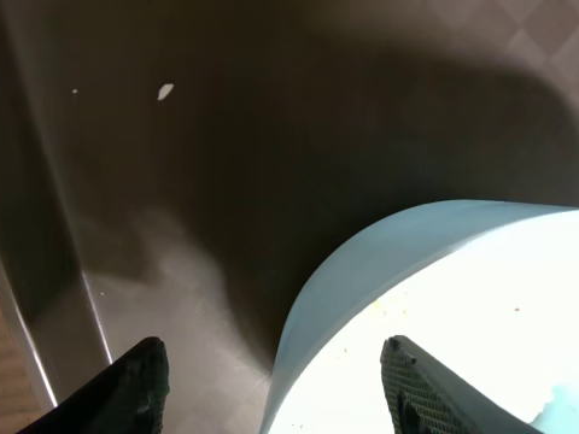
Input: What depth would a depth sensor at the camera report for the spot at pixel (256, 301)?
Options: 12.0cm | 6.3cm | 23.0cm
Output: 12.0cm
Input: Work out how far the spot at pixel (380, 29) is from the camera's viewpoint.
Options: 6.1cm | 10.1cm
Output: 10.1cm
Input: The spot at pixel (183, 399) — depth?
Options: 6.8cm | 24.0cm | 12.8cm
Output: 12.8cm
Input: For the log: distance between the spot at pixel (380, 29) and the spot at pixel (212, 241)?
Options: 3.6cm | 1.8cm | 0.9cm | 7.2cm
Output: 7.2cm
